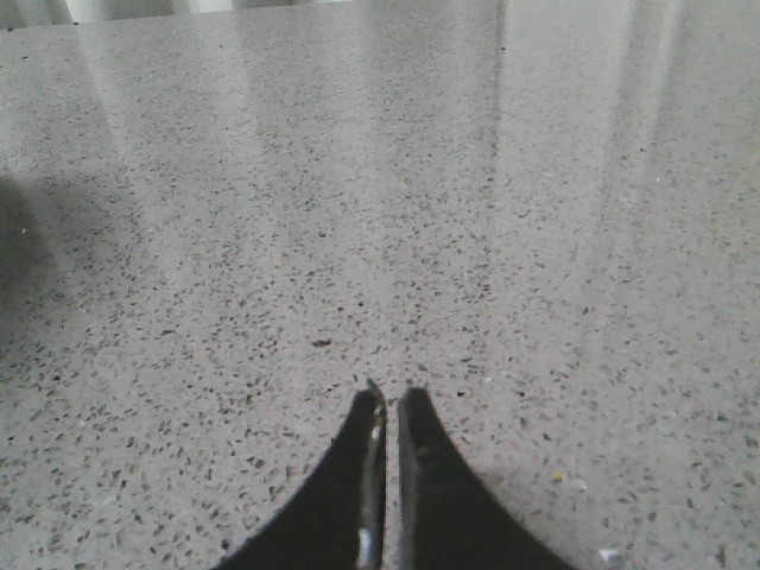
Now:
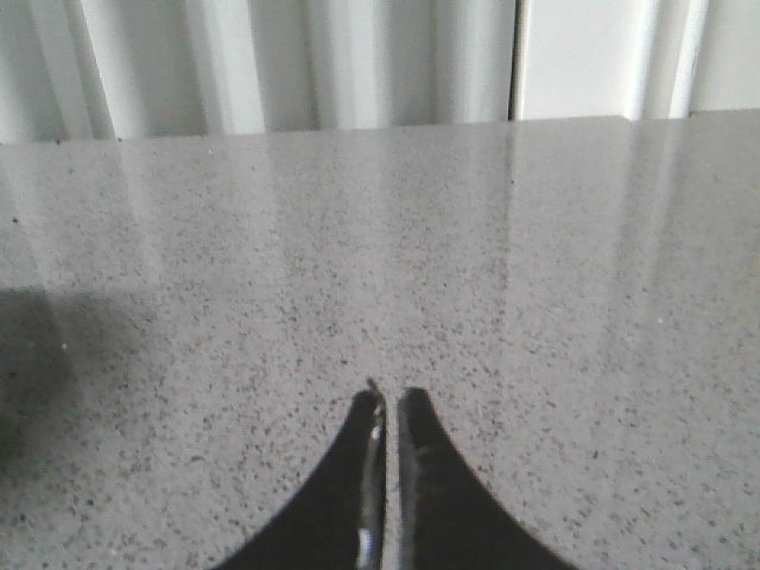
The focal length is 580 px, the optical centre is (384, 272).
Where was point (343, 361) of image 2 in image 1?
[322, 236]
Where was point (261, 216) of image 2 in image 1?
[231, 95]
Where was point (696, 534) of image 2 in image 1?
[690, 382]
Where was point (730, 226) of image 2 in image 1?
[736, 83]
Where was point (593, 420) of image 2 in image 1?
[584, 279]
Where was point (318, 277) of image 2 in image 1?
[294, 153]
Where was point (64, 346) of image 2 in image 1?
[24, 231]
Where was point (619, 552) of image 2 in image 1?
[608, 401]
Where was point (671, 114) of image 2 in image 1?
out of view
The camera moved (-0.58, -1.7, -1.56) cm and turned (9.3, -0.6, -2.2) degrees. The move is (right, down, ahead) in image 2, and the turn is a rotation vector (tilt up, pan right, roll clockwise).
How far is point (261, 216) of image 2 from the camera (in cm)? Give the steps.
In image 1: (231, 95)
Lens distortion: small
With the camera's turn undone = (231, 95) rotated by (-9.3, 0.6, 2.2) degrees = (248, 189)
Parallax in y = 189 − 216 = -27 px
Pixels from centre = 189 − 272 = -83 px
Depth = (focal length × move down − pixels from centre × move ahead) ÷ parallax = (580 × (-1.7) − (-83) × (-1.56)) ÷ (-27) = (-986 − 129.48) ÷ (-27) = -1115.48 ÷ (-27) = 41.3 cm
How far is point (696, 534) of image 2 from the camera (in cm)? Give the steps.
In image 1: (690, 382)
Lens distortion: small
With the camera's turn undone = (690, 382) rotated by (-9.3, 0.6, 2.2) degrees = (706, 497)
Parallax in y = 497 − 534 = -37 px
Pixels from centre = 497 − 272 = 225 px
Depth = (focal length × move down − pixels from centre × move ahead) ÷ parallax = (580 × (-1.7) − 225 × (-1.56)) ÷ (-37) = (-986 − (-351)) ÷ (-37) = -635 ÷ (-37) = 17.2 cm
